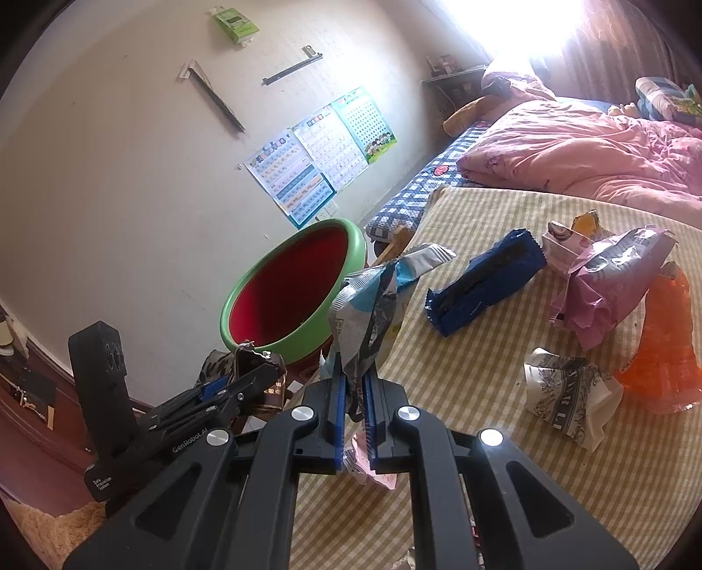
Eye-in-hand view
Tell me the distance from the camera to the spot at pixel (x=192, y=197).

1.22 m

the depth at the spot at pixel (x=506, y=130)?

0.75 m

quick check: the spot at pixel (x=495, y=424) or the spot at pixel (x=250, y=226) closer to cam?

the spot at pixel (x=495, y=424)

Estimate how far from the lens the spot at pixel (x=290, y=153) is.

1.49 m

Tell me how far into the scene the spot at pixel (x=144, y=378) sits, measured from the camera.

1.29 m

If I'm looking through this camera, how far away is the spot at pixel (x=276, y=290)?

0.47 m

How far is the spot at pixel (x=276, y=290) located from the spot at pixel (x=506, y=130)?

0.99 m

